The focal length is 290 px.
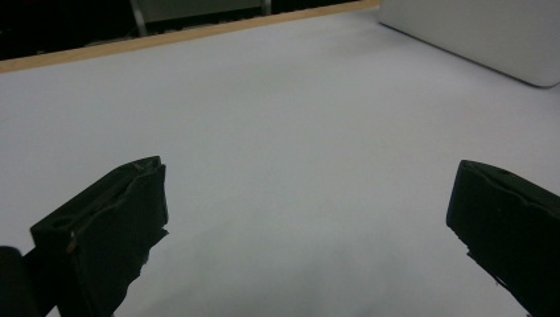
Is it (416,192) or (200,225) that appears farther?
(416,192)

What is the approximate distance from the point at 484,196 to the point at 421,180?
0.152 metres

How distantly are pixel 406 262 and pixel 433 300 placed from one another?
0.023 meters

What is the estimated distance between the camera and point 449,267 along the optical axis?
16.8cm

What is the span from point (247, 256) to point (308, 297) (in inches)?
1.62

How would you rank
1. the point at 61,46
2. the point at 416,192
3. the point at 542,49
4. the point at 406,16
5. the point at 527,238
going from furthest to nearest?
1. the point at 61,46
2. the point at 406,16
3. the point at 542,49
4. the point at 416,192
5. the point at 527,238

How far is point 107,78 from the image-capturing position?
0.313m

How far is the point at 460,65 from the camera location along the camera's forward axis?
0.361 metres

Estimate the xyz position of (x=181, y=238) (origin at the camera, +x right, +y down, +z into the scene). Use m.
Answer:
(-0.060, 0.049, 0.175)

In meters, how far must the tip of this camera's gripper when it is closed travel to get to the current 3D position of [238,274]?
0.081

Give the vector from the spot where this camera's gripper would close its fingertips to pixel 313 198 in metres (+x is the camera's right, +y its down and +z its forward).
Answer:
(0.014, 0.020, 0.088)

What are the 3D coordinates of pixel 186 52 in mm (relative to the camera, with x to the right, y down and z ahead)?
(-120, -138, 369)

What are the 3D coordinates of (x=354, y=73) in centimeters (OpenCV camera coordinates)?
(8.8, -10.2, 33.9)

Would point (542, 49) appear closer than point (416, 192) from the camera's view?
No

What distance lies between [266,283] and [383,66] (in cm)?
30.2

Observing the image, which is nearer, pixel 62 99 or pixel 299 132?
pixel 299 132

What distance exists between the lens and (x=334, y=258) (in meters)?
0.170

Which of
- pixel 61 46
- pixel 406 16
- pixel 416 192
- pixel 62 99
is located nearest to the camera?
pixel 416 192

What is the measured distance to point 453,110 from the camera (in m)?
0.287

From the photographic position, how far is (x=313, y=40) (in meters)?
0.410

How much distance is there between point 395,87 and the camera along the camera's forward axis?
12.50 inches

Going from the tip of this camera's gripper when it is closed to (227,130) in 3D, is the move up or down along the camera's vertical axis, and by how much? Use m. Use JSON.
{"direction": "up", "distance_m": 0.033}

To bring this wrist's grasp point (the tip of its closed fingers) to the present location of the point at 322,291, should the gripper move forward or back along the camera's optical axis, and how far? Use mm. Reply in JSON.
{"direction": "forward", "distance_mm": 42}

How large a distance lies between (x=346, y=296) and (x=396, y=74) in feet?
0.904

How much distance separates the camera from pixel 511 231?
0.222ft

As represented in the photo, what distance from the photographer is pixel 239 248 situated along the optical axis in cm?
17.2

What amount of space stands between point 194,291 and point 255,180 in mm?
85
